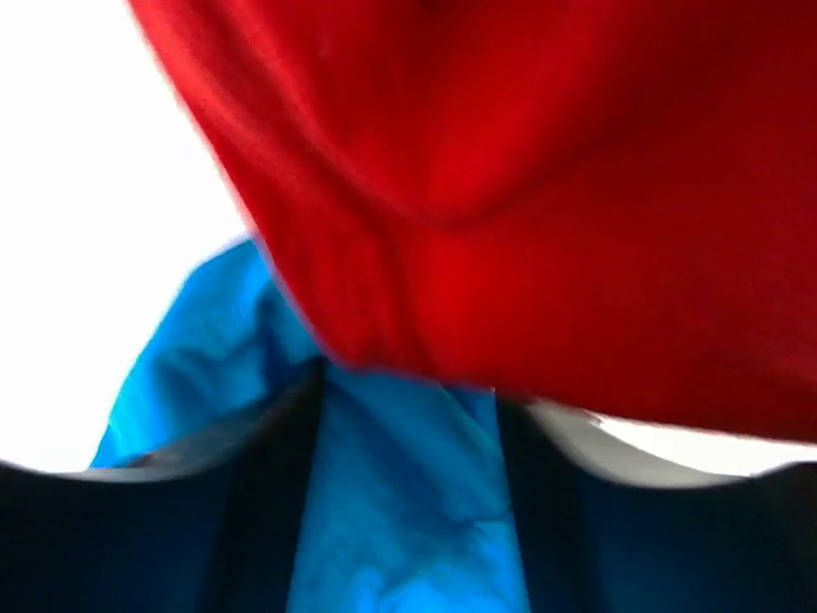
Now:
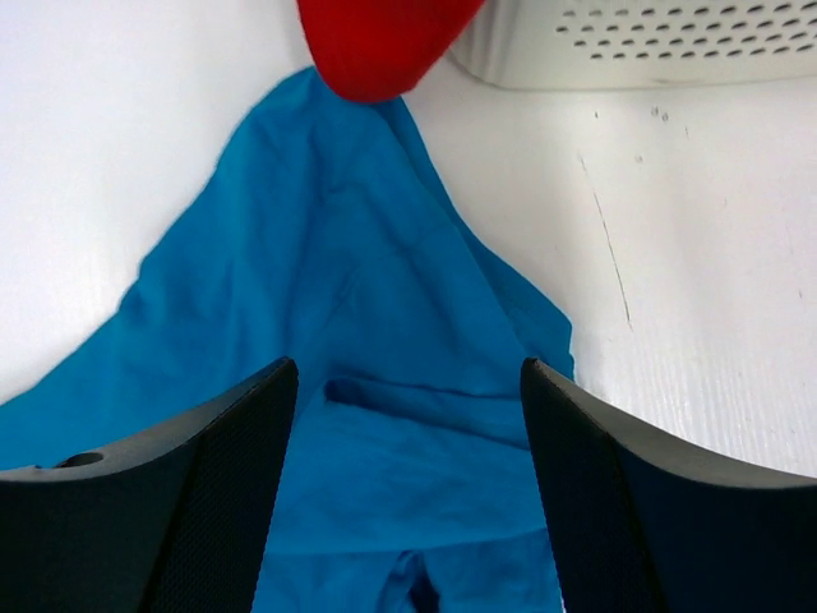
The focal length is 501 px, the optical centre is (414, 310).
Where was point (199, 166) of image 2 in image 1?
[78, 403]
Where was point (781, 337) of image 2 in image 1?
out of view
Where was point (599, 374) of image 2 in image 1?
out of view
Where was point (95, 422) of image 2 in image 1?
out of view
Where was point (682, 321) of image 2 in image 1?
out of view
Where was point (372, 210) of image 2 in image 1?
[402, 472]
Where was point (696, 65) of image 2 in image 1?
out of view
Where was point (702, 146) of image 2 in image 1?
out of view
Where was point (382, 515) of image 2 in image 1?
out of view
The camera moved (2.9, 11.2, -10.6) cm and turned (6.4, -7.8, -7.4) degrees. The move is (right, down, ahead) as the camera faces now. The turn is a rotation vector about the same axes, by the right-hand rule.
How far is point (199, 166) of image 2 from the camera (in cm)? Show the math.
Match in image 1: (78, 403)
Lens distortion: small
Without the rotation = (78, 403) rotated by (-6.4, 7.8, 7.4) degrees = (151, 415)
Shift in y = 415 - 166 = 249 px
Pixels from centre = 415 - 310 = 105 px
Depth = (focal length * move down - pixels from centre * move ahead) / shift = (501 * 11.2 - 105 * (-10.6)) / 249 = (5611.2 - (-1113)) / 249 = 6724.2 / 249 = 27.0 cm
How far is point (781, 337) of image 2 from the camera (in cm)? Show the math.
Match in image 1: out of view, so can't triangulate
Estimated depth ~ 24.5 cm
